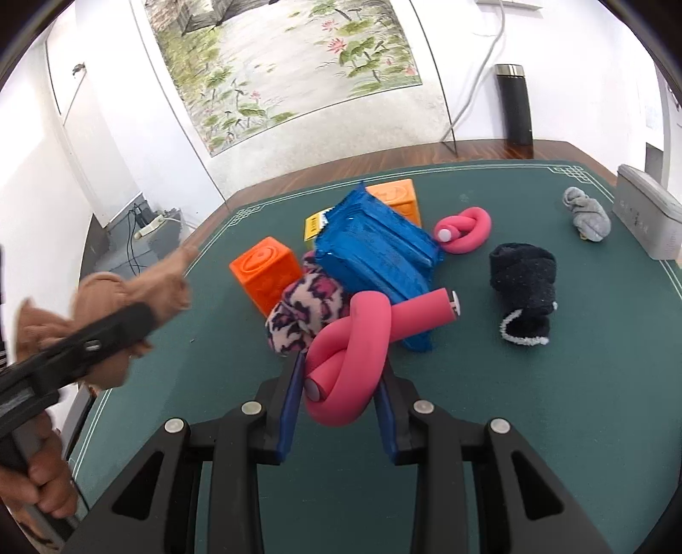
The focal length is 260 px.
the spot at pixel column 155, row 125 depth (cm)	61.2
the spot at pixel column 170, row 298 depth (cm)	11.6
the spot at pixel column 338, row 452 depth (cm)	13.8
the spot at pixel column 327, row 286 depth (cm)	15.6
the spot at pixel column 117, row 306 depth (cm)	9.7
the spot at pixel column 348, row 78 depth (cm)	46.1
